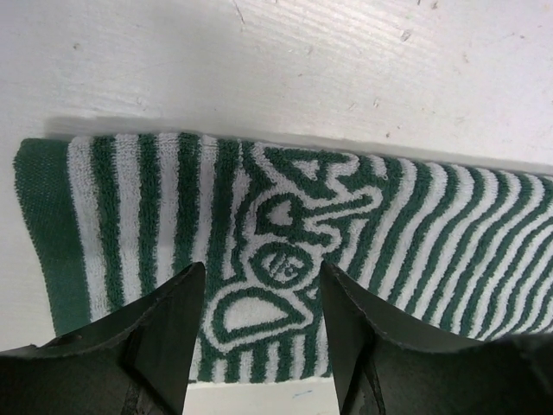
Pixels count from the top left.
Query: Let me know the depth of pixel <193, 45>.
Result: About 14.0 cm.
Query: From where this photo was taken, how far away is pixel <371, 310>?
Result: About 9.0 cm.
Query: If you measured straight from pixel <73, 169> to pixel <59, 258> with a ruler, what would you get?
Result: About 5.0 cm.
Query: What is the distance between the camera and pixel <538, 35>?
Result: About 16.6 cm.
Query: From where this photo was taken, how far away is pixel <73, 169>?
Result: About 14.6 cm.
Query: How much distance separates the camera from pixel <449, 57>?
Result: About 16.3 cm.
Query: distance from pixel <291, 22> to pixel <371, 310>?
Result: About 12.1 cm.
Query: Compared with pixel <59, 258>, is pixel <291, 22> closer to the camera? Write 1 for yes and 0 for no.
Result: 1
